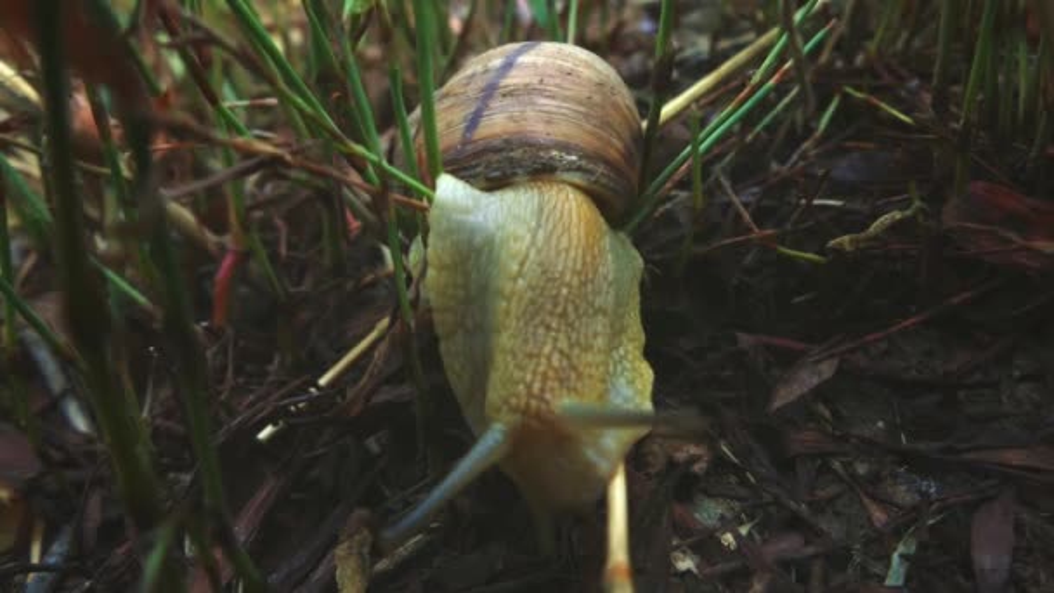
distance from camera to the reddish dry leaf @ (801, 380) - 0.191 m.
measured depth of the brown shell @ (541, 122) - 0.189 m.
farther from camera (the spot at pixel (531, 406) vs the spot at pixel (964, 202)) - The spot at pixel (964, 202).
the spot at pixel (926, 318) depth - 0.197 m.
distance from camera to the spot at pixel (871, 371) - 0.194 m.
